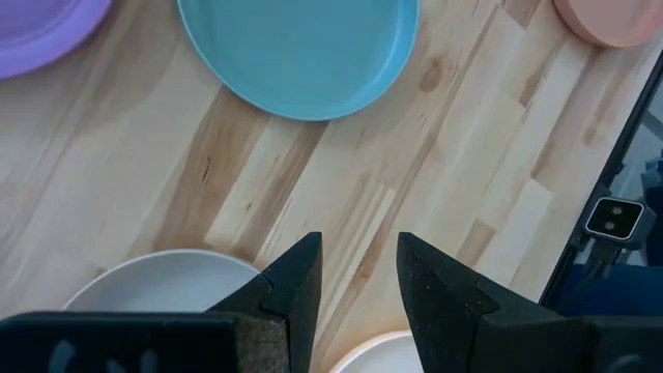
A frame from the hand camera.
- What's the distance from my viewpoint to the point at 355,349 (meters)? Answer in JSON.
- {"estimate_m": 0.308}
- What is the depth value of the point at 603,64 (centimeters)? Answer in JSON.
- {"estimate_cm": 37.5}
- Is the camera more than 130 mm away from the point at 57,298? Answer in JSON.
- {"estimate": true}
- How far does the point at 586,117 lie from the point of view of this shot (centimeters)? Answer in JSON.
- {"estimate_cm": 37.7}
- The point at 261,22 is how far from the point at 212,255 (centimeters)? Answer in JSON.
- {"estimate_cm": 18.2}
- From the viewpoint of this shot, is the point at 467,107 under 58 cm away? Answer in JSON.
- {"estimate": true}
